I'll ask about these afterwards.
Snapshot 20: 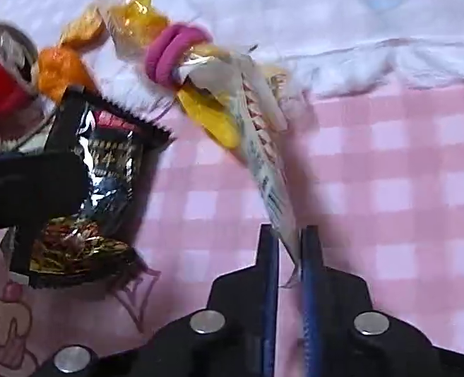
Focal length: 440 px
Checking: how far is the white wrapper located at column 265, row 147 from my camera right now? The estimated depth of the white wrapper located at column 265, row 147 from the camera is 13.6 centimetres.
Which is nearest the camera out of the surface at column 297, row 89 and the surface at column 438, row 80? In this photo, of the surface at column 297, row 89 and the surface at column 438, row 80, the one closer to the camera is the surface at column 438, row 80.
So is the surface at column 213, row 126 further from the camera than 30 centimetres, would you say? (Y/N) N.
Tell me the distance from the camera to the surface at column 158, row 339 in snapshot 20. The surface at column 158, row 339 in snapshot 20 is at a depth of 8.1 centimetres.
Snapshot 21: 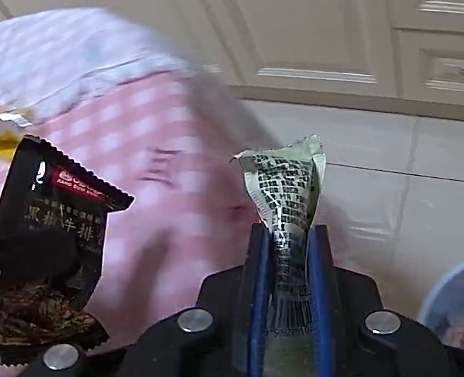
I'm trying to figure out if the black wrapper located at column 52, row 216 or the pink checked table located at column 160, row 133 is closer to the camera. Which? In the comparison between the black wrapper located at column 52, row 216 and the pink checked table located at column 160, row 133, the closer to the camera is the black wrapper.
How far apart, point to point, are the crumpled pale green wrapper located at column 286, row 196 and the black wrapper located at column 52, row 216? distance from the crumpled pale green wrapper located at column 286, row 196 to the black wrapper located at column 52, row 216 is roughly 10.3 centimetres
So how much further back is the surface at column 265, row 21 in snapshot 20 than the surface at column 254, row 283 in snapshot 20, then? Along the optical axis, the surface at column 265, row 21 in snapshot 20 is offset behind the surface at column 254, row 283 in snapshot 20 by 10.3 centimetres.
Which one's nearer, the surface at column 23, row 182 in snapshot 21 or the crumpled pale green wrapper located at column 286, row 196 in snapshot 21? Between the surface at column 23, row 182 in snapshot 21 and the crumpled pale green wrapper located at column 286, row 196 in snapshot 21, the one closer to the camera is the crumpled pale green wrapper located at column 286, row 196 in snapshot 21.
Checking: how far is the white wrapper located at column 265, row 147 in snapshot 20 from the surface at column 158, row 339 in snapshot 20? Taking depth into account, the white wrapper located at column 265, row 147 in snapshot 20 and the surface at column 158, row 339 in snapshot 20 are 7.4 centimetres apart.
